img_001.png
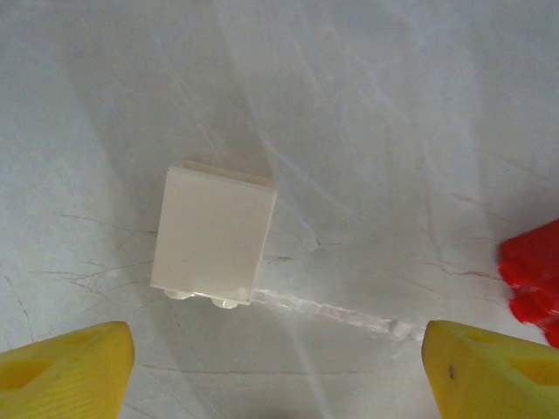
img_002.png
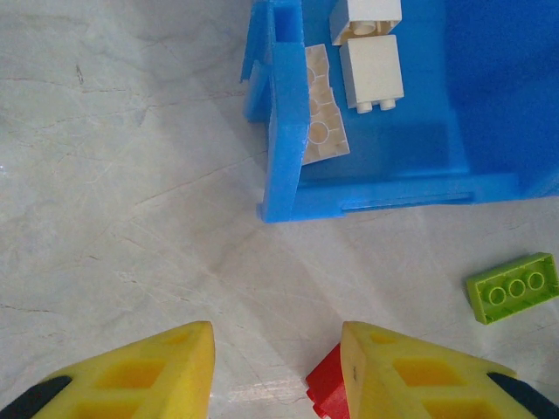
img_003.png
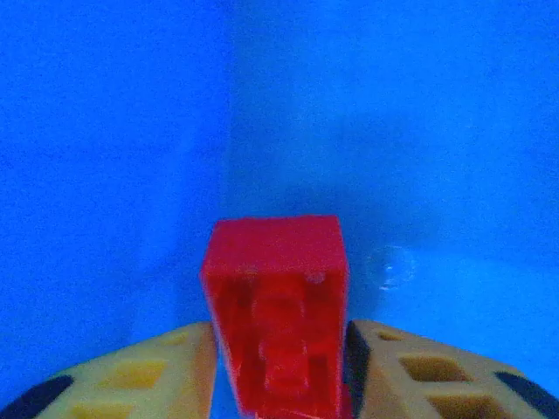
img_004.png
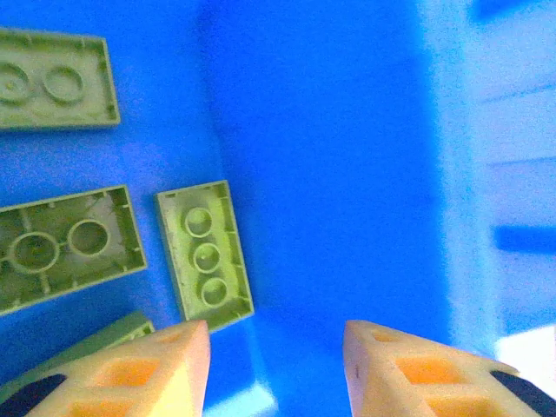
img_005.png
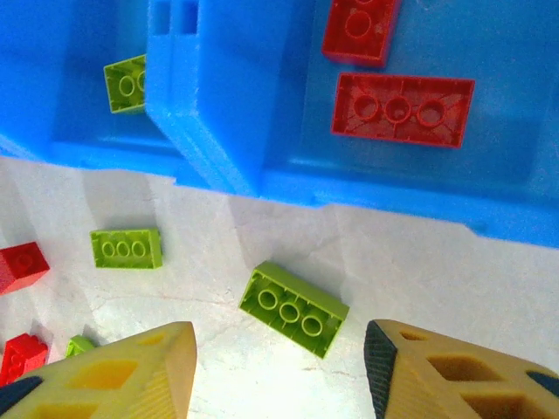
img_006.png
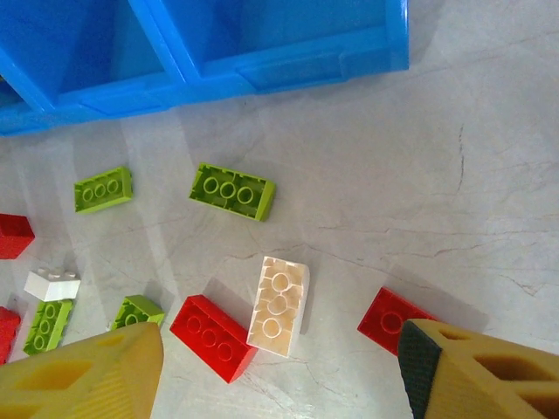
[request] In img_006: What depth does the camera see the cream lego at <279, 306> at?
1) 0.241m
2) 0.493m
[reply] 1
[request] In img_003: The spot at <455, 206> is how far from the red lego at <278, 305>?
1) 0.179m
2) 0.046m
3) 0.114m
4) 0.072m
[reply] 4
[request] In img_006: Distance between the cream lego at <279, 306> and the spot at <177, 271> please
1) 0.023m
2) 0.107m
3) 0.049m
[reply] 2
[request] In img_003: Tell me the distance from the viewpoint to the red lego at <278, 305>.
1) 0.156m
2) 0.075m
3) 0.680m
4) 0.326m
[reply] 2
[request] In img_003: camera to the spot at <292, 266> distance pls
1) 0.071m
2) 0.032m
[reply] 1
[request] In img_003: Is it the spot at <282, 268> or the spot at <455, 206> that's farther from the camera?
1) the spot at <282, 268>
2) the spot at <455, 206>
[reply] 2
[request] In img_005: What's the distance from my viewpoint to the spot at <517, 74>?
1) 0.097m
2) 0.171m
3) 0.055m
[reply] 2
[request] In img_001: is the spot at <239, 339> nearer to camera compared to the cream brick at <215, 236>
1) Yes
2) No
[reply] 2
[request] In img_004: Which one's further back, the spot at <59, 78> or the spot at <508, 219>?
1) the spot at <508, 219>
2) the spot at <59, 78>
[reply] 1
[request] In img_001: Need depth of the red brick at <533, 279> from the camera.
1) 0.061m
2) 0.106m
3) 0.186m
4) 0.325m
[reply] 2
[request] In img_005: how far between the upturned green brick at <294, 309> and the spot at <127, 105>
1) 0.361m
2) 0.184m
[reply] 2
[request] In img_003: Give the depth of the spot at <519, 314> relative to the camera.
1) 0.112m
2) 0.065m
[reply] 1
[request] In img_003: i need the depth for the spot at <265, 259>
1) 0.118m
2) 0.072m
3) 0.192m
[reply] 2
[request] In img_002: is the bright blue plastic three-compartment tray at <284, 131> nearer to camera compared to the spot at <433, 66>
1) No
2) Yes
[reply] 2
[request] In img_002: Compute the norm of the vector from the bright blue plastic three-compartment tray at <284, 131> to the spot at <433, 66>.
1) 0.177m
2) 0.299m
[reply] 1
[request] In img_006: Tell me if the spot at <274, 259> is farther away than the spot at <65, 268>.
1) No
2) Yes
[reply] 1
